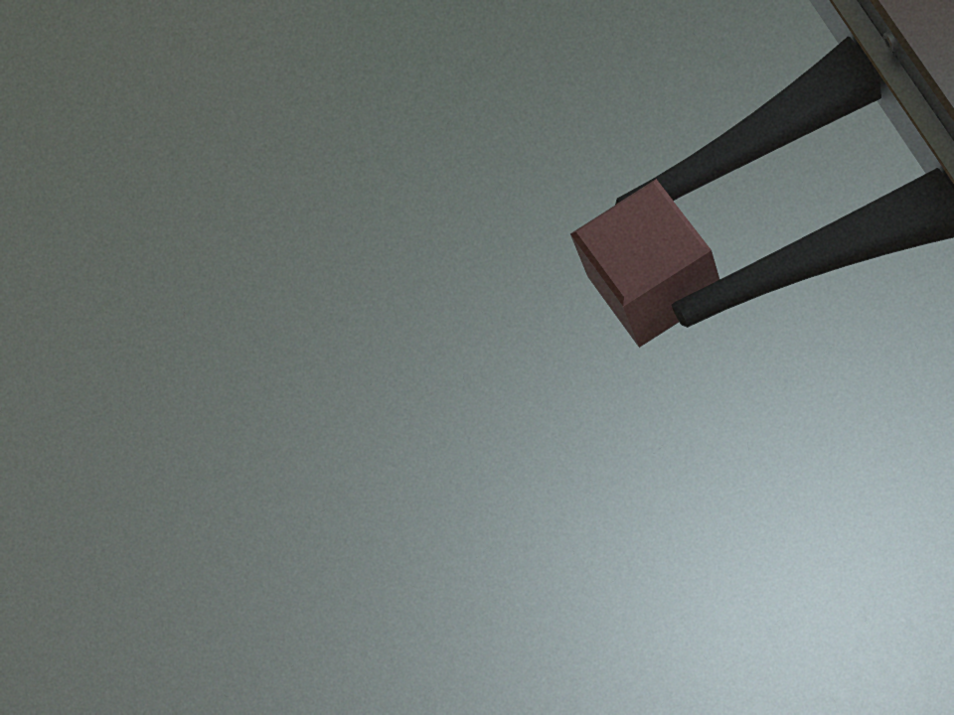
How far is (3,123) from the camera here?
162.1 cm

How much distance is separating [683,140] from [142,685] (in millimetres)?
610

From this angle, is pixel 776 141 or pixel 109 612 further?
pixel 109 612

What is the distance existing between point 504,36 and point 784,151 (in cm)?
25.0

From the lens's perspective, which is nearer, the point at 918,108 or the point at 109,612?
the point at 918,108

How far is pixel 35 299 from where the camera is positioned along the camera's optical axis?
1572 millimetres

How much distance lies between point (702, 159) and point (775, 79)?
119.0 cm

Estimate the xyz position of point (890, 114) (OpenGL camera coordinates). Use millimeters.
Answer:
(101, 60, -490)

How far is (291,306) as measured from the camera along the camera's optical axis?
5.167 feet

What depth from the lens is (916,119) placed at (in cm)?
47.2

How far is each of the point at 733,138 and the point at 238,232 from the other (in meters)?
1.135

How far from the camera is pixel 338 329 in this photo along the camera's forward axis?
5.150 ft

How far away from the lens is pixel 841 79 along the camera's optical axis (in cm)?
48.7

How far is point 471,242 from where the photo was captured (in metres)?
1.596

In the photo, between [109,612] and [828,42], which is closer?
[109,612]

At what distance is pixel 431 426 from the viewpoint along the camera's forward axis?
154.6cm

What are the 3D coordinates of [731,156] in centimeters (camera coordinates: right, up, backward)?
(6.2, 4.9, -48.7)
